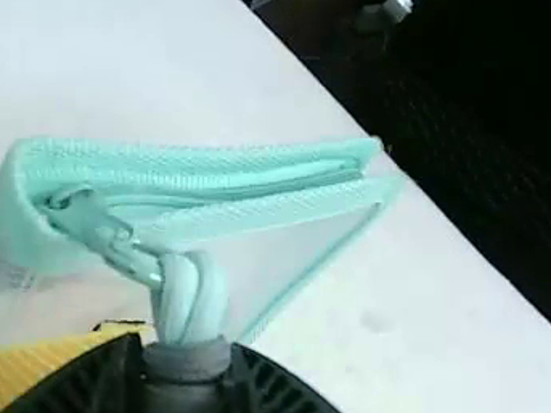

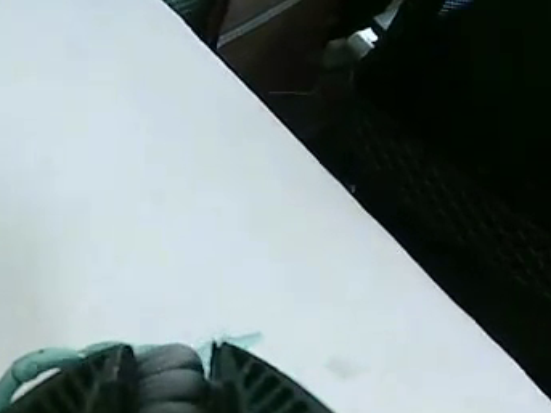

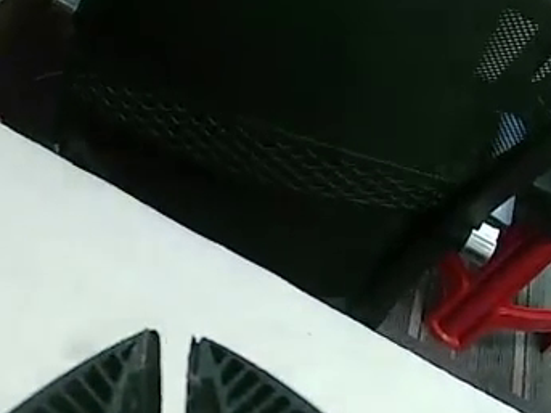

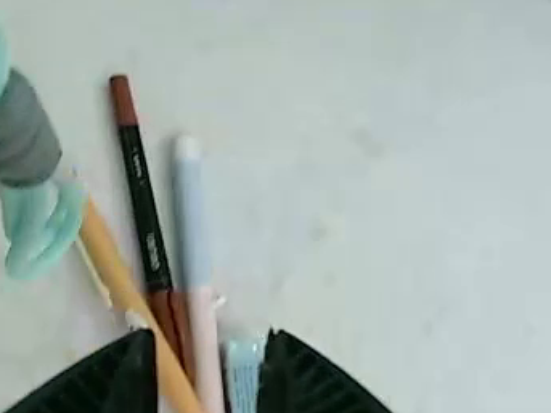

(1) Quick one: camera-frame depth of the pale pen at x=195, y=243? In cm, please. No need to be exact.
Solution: about 32 centimeters
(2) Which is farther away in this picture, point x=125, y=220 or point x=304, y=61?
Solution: point x=304, y=61
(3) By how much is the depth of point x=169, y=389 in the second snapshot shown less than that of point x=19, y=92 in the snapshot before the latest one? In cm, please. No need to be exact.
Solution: 132 centimeters
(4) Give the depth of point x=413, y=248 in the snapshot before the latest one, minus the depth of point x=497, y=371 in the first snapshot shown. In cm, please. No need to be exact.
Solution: 29 centimeters
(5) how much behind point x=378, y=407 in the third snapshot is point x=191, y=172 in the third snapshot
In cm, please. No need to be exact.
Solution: about 30 centimeters
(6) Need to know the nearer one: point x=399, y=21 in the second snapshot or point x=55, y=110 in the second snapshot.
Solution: point x=55, y=110 in the second snapshot
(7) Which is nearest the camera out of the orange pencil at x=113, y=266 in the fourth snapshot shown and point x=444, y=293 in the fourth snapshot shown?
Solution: the orange pencil at x=113, y=266 in the fourth snapshot shown
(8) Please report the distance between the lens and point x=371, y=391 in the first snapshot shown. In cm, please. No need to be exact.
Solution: about 40 centimeters
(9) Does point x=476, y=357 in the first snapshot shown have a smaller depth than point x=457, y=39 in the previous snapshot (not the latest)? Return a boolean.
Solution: true
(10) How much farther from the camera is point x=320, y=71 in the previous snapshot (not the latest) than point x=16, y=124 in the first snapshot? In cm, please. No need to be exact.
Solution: 18 centimeters
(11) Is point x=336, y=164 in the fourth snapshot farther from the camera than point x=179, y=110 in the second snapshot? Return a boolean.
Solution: false
